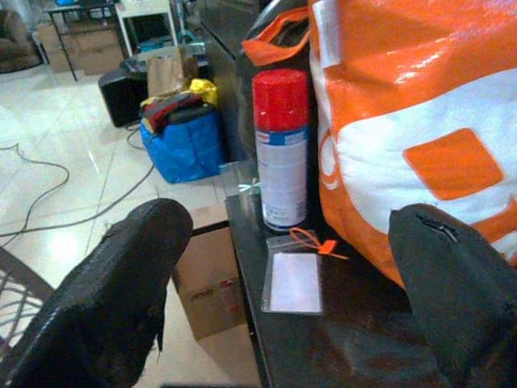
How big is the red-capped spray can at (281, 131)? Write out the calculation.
Actual span ≈ 19.6 cm
Edge pixels: (279, 69), (285, 229)
Apparent span = √((285 - 279)² + (229 - 69)²) = 160 px
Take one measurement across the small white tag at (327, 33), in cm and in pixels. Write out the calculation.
Actual span ≈ 1.5 cm
Edge pixels: (319, 34), (339, 32)
Apparent span = √((339 - 319)² + (34 - 32)²) = 20 px
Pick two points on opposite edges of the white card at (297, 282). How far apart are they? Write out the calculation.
Actual span ≈ 5.3 cm
Edge pixels: (271, 282), (319, 282)
Apparent span = 319 - 271 = 48 px
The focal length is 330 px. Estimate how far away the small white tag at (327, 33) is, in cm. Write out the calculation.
Depth = focal length × actual span / apparent span = 330 × 1.5 / 20 = 24.8 cm
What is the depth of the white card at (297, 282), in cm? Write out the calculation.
Depth = focal length × actual span / apparent span = 330 × 5.3 / 48 = 36.4 cm
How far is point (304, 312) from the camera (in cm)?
33.5
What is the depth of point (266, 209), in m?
0.43
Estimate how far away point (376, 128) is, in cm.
26.5
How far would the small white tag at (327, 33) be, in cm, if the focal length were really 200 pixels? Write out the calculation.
Depth = focal length × actual span / apparent span = 200 × 1.5 / 20 = 15.0 cm
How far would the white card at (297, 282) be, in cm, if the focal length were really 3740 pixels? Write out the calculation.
Depth = focal length × actual span / apparent span = 3740 × 5.3 / 48 = 413.0 cm
